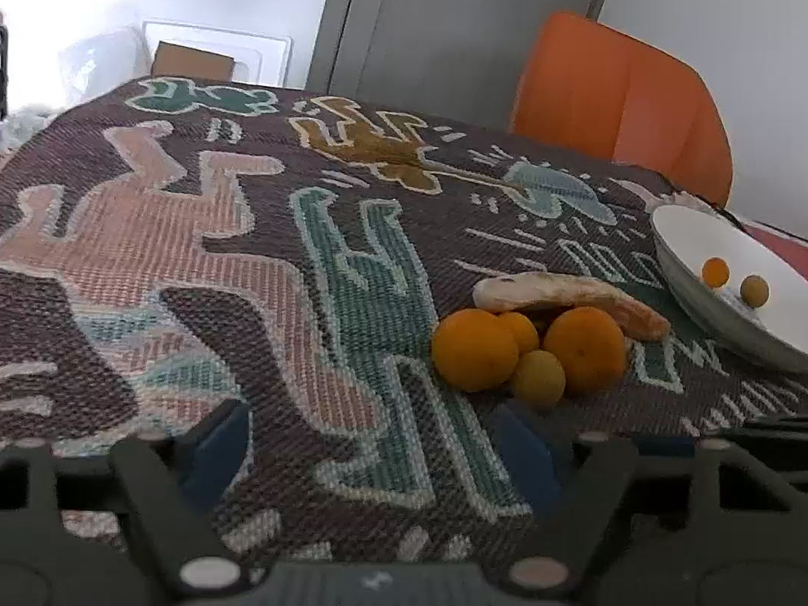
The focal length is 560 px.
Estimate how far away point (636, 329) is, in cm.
30.9
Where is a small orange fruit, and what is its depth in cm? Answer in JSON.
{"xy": [476, 353], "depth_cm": 23.0}
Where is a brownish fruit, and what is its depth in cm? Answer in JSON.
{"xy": [539, 380], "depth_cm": 23.5}
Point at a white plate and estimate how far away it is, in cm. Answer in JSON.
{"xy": [798, 312], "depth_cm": 38.6}
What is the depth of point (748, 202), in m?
1.075
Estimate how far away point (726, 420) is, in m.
0.269
